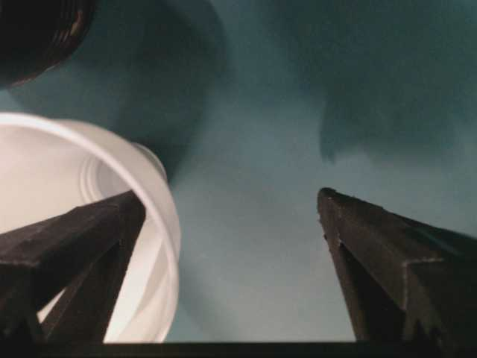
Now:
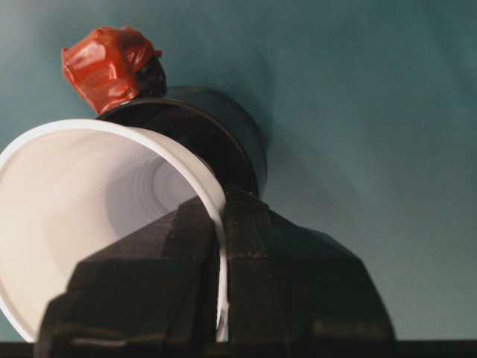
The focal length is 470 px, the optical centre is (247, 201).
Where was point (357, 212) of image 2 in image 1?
[227, 41]
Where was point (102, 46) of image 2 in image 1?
out of view
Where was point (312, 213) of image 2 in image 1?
[170, 50]
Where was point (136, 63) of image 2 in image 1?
out of view
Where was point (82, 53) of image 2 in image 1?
out of view
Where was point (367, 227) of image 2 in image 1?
[242, 61]
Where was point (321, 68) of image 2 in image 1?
out of view
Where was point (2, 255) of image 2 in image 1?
out of view
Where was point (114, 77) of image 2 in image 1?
out of view
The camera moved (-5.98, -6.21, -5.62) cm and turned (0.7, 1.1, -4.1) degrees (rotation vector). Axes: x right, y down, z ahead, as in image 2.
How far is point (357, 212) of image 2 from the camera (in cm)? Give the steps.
Same point in image 1: (227, 41)
Lens distortion: small
With the camera's turn undone = (227, 41) rotated by (-0.7, -1.1, 4.1) degrees = (229, 46)
Shift in y = 46 - 212 = -166 px
Pixels from centre = 46 - 201 = -155 px
Depth = (focal length * move down - pixels from centre * move ahead) / shift = (470 * (-6.21) - (-155) * (-5.62)) / (-166) = (-2918.7 - 871.1) / (-166) = -3789.8 / (-166) = 22.8 cm
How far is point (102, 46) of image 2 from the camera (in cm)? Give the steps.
Same point in image 1: out of view, so can't triangulate
Estimated depth ~ 15.2 cm
